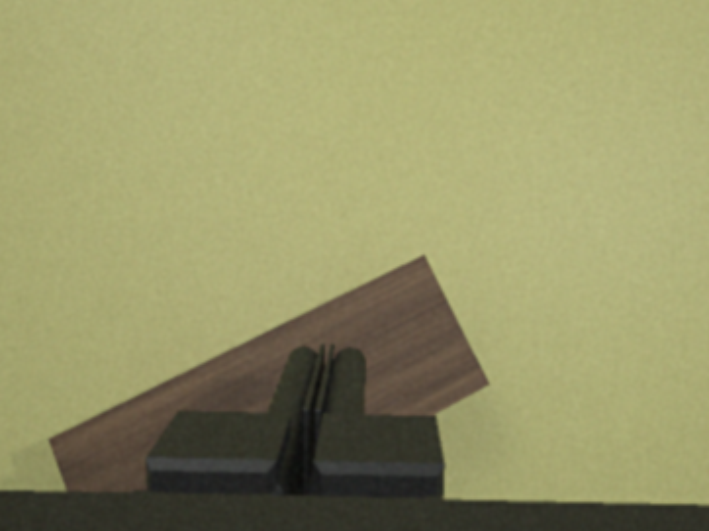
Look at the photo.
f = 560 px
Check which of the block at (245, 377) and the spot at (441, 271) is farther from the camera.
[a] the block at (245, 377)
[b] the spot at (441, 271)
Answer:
b
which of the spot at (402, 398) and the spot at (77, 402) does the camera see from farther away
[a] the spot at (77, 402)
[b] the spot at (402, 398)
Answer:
a
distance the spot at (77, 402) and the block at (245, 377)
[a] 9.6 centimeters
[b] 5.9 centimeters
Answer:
b
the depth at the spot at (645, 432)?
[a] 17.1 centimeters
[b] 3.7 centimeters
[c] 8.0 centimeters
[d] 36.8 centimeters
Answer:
a
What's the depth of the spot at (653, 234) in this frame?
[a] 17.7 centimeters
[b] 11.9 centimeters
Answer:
a
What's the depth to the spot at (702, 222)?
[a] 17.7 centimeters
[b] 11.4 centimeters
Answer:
a
